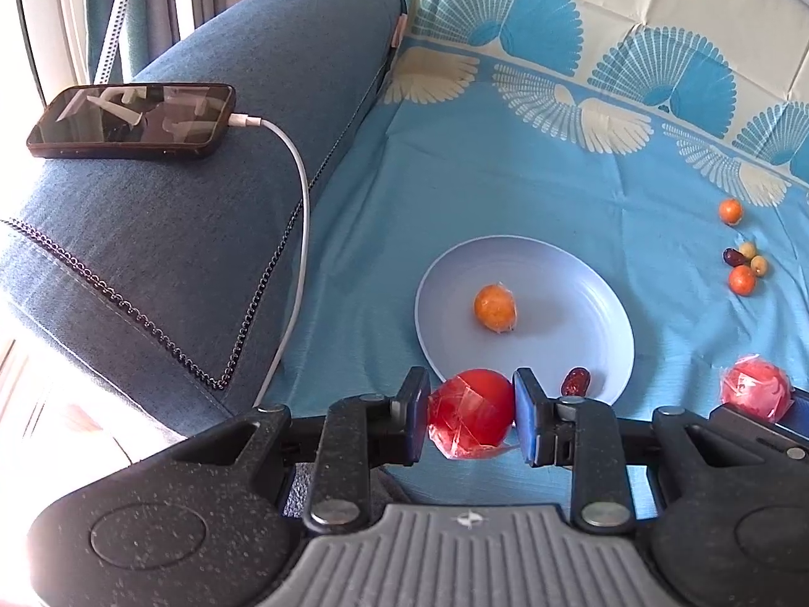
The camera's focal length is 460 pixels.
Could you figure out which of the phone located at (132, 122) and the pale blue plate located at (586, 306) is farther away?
the pale blue plate
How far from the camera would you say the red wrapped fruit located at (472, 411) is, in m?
0.134 meters
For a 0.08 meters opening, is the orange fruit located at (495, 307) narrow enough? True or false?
true
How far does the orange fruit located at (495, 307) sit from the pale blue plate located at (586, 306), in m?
0.105 meters
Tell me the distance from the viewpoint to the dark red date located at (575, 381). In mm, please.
365 millimeters
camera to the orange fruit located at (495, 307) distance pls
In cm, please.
38.3 centimeters
